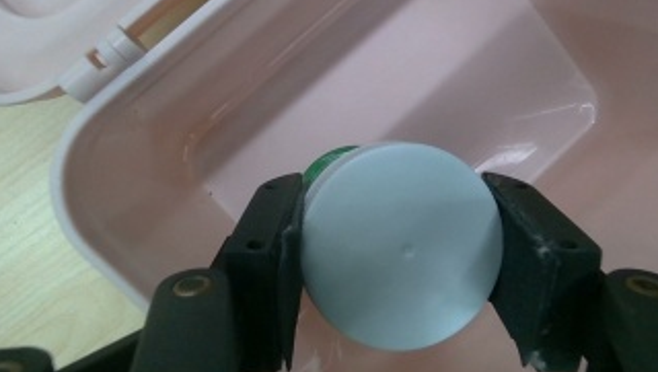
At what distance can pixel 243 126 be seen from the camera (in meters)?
0.235

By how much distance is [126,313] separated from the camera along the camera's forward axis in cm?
24.3

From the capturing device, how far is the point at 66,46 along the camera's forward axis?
0.394 ft

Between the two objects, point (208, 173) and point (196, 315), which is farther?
point (208, 173)

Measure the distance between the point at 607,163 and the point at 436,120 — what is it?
0.294 ft

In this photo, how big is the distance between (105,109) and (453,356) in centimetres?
16.7

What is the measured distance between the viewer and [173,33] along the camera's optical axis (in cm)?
11.0

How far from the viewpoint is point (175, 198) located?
19.8cm

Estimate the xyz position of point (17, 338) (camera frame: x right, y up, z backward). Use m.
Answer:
(-0.161, -0.079, -0.237)

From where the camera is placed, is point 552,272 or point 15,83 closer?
point 552,272

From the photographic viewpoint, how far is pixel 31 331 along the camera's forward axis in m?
0.238

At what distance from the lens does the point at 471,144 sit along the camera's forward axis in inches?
9.81

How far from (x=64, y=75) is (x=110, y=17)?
26 mm

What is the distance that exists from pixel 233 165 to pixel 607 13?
20.0 centimetres

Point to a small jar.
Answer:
[395,243]

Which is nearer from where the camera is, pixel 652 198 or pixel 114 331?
pixel 652 198

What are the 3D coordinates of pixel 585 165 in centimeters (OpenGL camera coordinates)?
(13.9, 1.1, -23.5)

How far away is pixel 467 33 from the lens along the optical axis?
0.794ft
